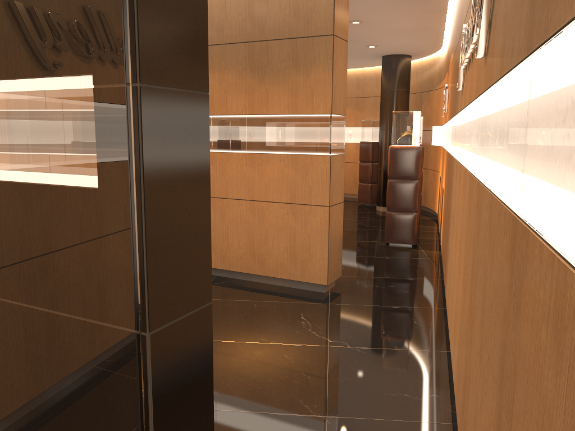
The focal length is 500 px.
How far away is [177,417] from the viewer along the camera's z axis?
1989 millimetres

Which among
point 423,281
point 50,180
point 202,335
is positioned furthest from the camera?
point 423,281

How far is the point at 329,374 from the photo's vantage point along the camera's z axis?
11.4ft

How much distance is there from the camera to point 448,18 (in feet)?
24.0

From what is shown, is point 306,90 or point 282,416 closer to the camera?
point 282,416

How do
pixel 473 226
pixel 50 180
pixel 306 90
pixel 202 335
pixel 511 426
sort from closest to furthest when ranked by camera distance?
pixel 511 426, pixel 50 180, pixel 202 335, pixel 473 226, pixel 306 90

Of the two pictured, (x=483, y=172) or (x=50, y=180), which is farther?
(x=483, y=172)

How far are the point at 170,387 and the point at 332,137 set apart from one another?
3.48 m

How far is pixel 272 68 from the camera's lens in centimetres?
511

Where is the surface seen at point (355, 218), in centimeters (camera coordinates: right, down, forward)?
(136, 5, 1003)

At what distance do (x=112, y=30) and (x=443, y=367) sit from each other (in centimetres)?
312

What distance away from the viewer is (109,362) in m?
1.63

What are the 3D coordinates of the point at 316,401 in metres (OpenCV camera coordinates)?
(0.18, 1.17, 3.12)

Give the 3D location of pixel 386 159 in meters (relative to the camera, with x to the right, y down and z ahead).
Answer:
(2.13, -1.20, 10.71)

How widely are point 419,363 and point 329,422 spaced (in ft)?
3.48

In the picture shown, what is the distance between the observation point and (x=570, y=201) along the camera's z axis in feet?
2.70

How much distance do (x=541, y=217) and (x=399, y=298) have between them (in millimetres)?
4204

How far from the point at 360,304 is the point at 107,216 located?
3684mm

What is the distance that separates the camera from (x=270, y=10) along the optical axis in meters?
5.03

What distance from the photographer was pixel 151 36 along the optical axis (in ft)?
5.54

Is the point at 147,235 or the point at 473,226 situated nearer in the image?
the point at 147,235

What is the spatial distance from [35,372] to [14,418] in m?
0.12

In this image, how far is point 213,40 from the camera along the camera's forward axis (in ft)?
17.6
